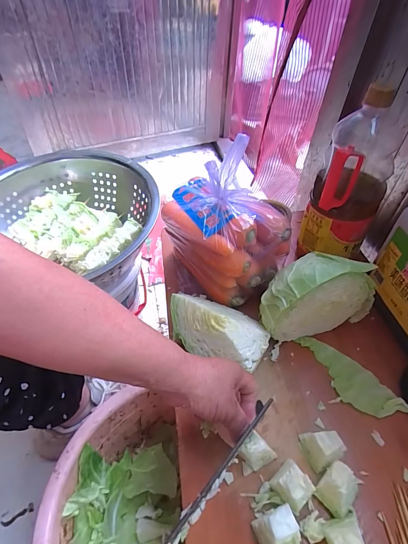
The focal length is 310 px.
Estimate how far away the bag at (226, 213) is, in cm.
47.2
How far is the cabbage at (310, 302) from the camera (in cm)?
43.4
